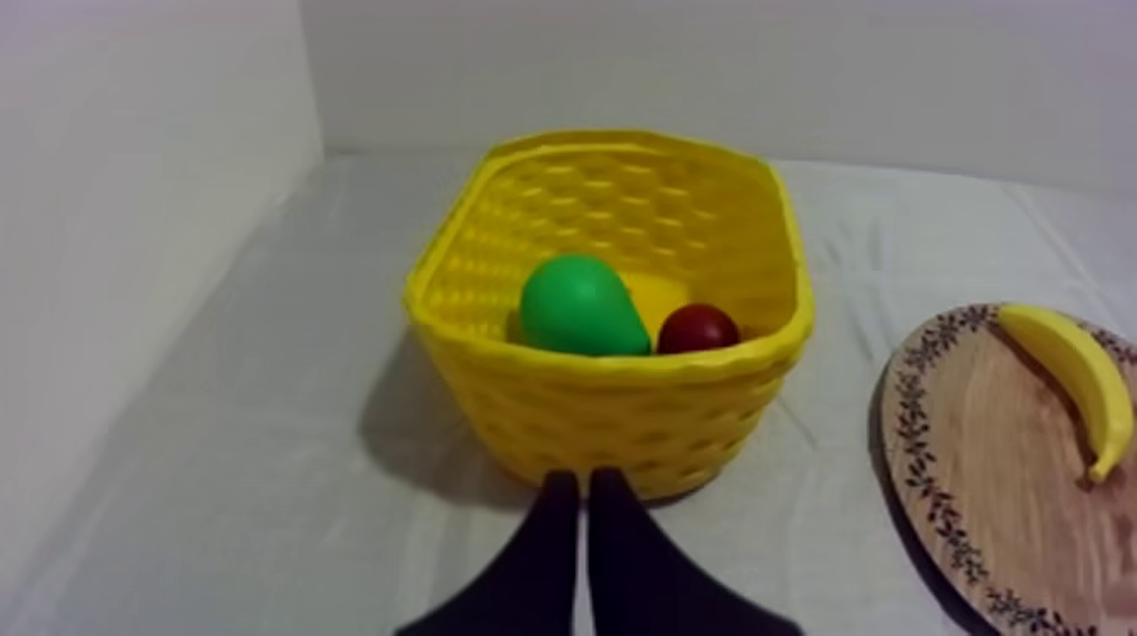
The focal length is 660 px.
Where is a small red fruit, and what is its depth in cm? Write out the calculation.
Pixel: (697, 330)
Opposite edges: (659, 331), (733, 323)
Size in the image = √((733 − 659)² + (331 − 323)²) = 74 px
True size ≈ 4.0 cm
Depth = focal length × true size ÷ size in the image = 660 × 4.0 ÷ 74 = 35.7 cm
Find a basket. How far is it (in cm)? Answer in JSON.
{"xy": [618, 398], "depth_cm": 24.6}
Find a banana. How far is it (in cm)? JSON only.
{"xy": [1073, 366], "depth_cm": 32.7}
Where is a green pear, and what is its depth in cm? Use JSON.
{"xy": [581, 305], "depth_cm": 33.3}
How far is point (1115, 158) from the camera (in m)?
0.555
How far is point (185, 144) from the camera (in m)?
0.439
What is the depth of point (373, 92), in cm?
64.2
